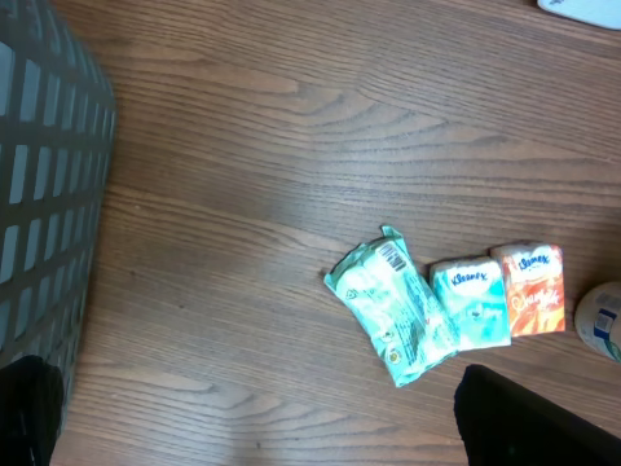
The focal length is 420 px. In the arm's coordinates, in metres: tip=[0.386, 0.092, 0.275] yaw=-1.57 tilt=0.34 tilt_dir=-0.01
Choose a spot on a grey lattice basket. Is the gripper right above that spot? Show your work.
Grey lattice basket: at (4, 189)
Spot straight below the gripper: (252, 235)
Offset right in the image ≈ -0.102 m
Offset up in the image ≈ 0.041 m
Image right, in the arm's axes = (cos(yaw), sin(yaw)) = (cos(-1.57), sin(-1.57)) = (0.001, -1.000)
Image up, in the arm's axes = (-sin(yaw), cos(yaw)) = (1.000, 0.001)
Move = offset right × image right + offset up × image up = -0.102 × (0.001, -1.000) + 0.041 × (1.000, 0.001) = (0.041, 0.102) m
New position = tip + move = (0.386, 0.092) + (0.041, 0.102) = (0.427, 0.194) m
Length of the move = √(0.041² + 0.102²) = 0.110 m
Lined up (within 0.02 m)? 0.110 ≥ 0.02, so no
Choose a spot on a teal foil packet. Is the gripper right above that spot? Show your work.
Teal foil packet: at (375, 282)
Spot straight below the gripper: (252, 235)
Offset right in the image ≈ 0.105 m
Offset up in the image ≈ -0.036 m
Image right, in the arm's axes = (cos(yaw), sin(yaw)) = (cos(-1.57), sin(-1.57)) = (0.001, -1.000)
Image up, in the arm's axes = (-sin(yaw), cos(yaw)) = (1.000, 0.001)
Move = offset right × image right + offset up × image up = 0.105 × (0.001, -1.000) + (-0.036) × (1.000, 0.001) = (-0.036, -0.105) m
New position = tip + move = (0.386, 0.092) + (-0.036, -0.105) = (0.350, -0.013) m
Length of the move = √((-0.036)² + (-0.105)²) = 0.111 m
Lined up (within 0.02 m)? 0.111 ≥ 0.02, so no
